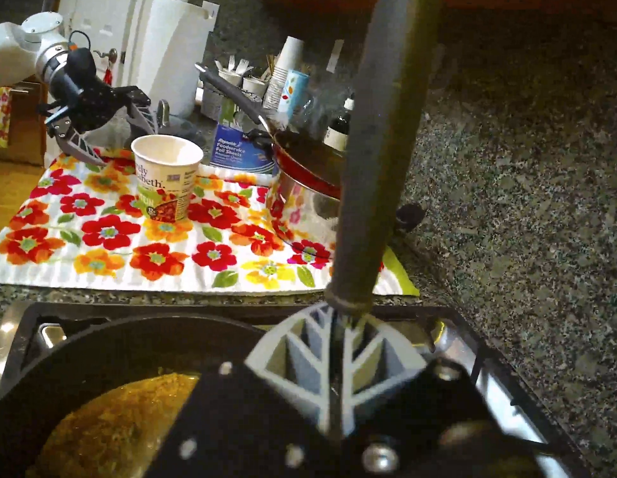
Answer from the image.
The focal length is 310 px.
<question>distance camera the spot at pixel (103, 387)</question>
<answer>That's 150 mm.</answer>
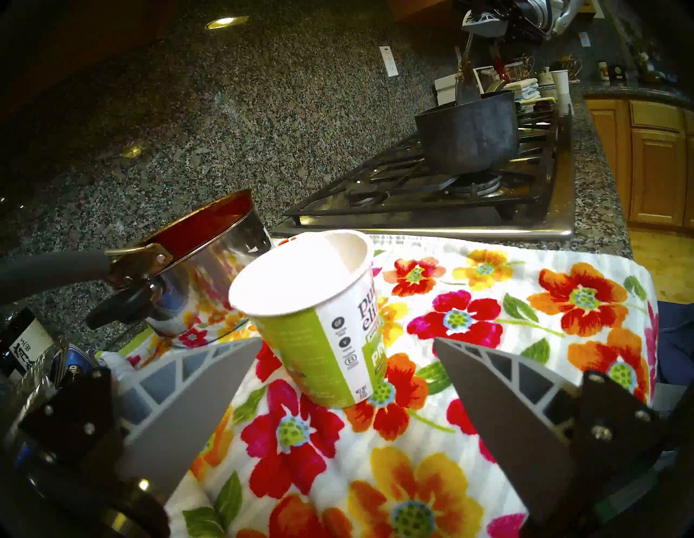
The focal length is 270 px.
<question>distance camera the spot at pixel (598, 357)</question>
<answer>That's 127 mm.</answer>
